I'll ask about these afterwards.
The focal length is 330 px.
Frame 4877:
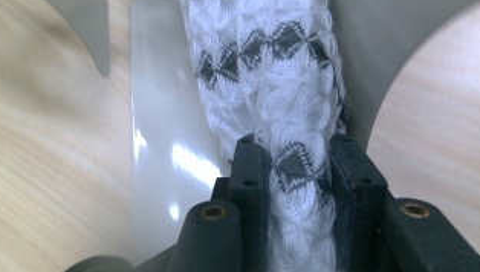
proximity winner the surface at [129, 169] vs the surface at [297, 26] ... the surface at [297, 26]
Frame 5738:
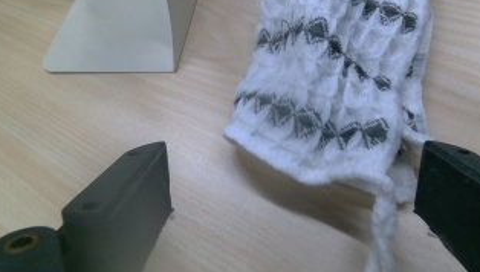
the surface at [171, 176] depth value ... 6.0 in
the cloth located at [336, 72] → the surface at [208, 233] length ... 3.2 in
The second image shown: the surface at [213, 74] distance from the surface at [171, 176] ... 2.3 in
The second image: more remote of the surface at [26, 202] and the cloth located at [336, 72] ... the surface at [26, 202]
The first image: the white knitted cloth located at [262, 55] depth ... 3.7 in
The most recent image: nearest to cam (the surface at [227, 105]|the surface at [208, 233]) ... the surface at [208, 233]
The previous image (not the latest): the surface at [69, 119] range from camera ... 5.9 in
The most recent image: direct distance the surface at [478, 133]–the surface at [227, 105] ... 4.5 in
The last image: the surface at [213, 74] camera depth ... 6.9 in
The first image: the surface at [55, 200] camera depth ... 5.3 in
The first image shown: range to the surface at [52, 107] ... 6.0 in
